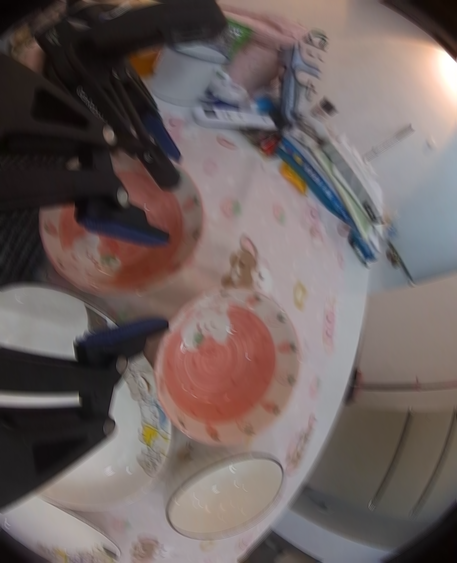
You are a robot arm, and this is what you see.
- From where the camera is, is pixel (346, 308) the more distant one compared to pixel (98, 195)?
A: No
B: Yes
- B: Yes
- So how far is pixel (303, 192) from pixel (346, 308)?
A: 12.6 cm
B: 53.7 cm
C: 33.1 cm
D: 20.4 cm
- D: 20.4 cm
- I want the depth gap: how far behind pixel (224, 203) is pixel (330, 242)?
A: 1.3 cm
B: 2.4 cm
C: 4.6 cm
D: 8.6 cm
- D: 8.6 cm
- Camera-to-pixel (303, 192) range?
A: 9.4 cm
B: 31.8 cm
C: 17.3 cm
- B: 31.8 cm
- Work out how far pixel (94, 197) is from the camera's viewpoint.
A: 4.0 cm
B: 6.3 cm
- B: 6.3 cm
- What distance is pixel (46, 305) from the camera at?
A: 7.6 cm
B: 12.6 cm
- B: 12.6 cm
